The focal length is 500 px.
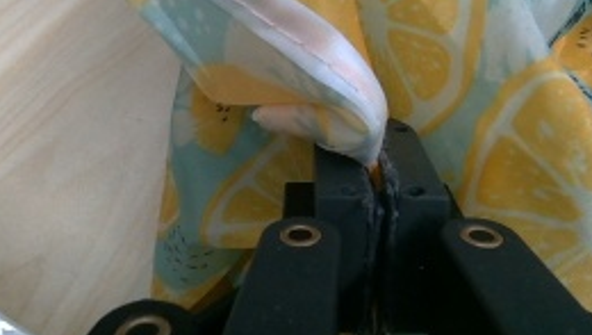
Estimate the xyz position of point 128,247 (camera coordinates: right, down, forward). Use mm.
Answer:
(-51, 24, 157)

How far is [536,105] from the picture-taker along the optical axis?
0.10 m

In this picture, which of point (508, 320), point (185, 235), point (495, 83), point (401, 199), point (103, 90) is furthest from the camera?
point (103, 90)

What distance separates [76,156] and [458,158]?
12.3 centimetres

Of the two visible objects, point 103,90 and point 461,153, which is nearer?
point 461,153

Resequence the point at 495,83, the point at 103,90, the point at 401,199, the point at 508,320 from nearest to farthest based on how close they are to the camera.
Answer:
1. the point at 508,320
2. the point at 401,199
3. the point at 495,83
4. the point at 103,90

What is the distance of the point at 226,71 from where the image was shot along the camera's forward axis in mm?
94

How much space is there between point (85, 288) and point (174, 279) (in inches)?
1.40

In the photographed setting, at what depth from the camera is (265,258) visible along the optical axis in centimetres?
6.7

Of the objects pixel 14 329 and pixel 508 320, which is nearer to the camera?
pixel 508 320

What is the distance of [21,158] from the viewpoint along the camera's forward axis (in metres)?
0.16

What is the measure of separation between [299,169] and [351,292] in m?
0.03

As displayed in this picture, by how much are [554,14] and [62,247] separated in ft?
0.49

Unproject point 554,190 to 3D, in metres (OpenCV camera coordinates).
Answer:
(0.051, 0.004, 0.096)

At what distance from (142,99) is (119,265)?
57 millimetres

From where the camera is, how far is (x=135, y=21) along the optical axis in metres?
0.18

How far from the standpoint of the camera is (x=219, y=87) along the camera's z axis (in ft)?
0.32

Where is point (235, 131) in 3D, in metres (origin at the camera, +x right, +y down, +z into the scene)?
(-0.014, -0.008, 0.113)

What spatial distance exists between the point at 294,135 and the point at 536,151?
48 millimetres

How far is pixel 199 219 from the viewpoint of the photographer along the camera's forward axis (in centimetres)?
11.6

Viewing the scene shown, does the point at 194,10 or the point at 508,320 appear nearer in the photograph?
the point at 508,320

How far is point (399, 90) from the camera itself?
114mm

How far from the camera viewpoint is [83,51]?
0.18m
